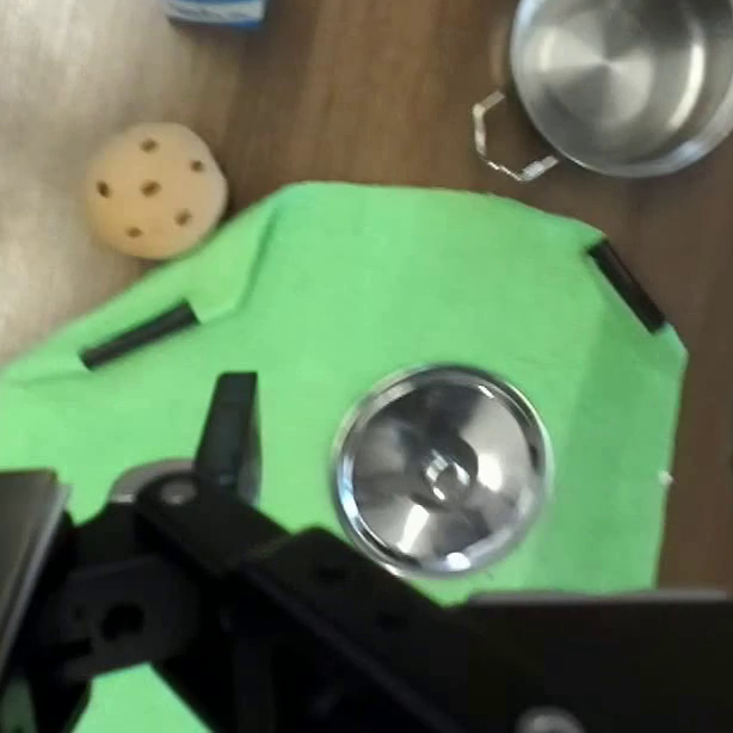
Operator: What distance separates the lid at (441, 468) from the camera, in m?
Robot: about 0.383 m
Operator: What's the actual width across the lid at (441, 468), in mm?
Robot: about 94 mm
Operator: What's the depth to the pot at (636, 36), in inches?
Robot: about 14.4 in
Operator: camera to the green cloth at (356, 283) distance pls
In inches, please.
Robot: about 14.7 in
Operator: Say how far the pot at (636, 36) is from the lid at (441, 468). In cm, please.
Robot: about 20.1 cm
